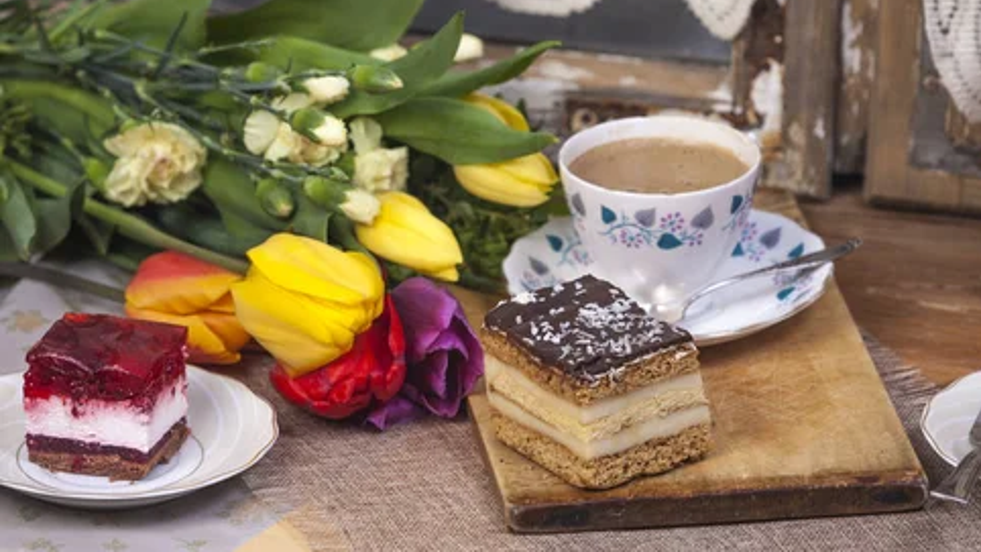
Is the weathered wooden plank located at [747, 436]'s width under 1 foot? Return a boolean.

true

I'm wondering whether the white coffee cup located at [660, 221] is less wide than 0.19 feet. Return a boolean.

false

